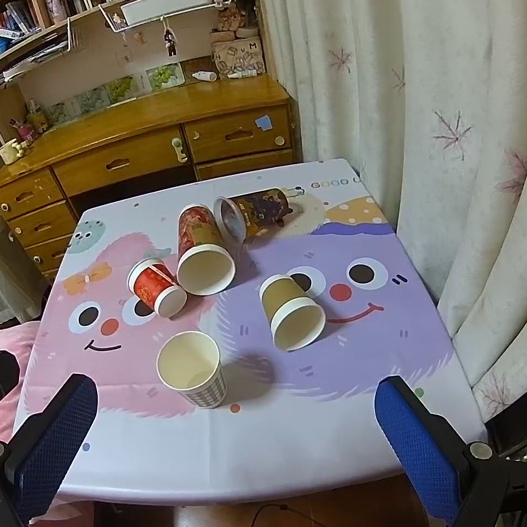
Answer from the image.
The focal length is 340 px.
[request] Which vertical direction in the frame gets the small red cup at (150, 279) over to the wooden dresser at (217, 129)?
[reply] up
[request] Moving the small red cup at (150, 279) so it sits at the wooden dresser at (217, 129): farther from the camera, or closer to the camera?
[reply] farther
[request] How must the wooden dresser at (217, 129) translate in the camera frame (left/right, up/down, forward/back) to arrive where the tan cup at (296, 319) is? (in cm) Count right and down and forward as positive.
[reply] [+16.9, +74.0, -80.6]
[request] Getting the tan cup at (296, 319) to the small red cup at (150, 279) means moving it which way on screen, right or left?
[reply] left
[request] If the gripper fingers can only open to 4cm, is the tan cup at (296, 319) narrow enough to fit between them? (yes/no)
[reply] No
[request] Is the small red cup at (150, 279) narrow enough to go between the gripper's fingers at their full opening of 13cm? (yes/no)
[reply] Yes
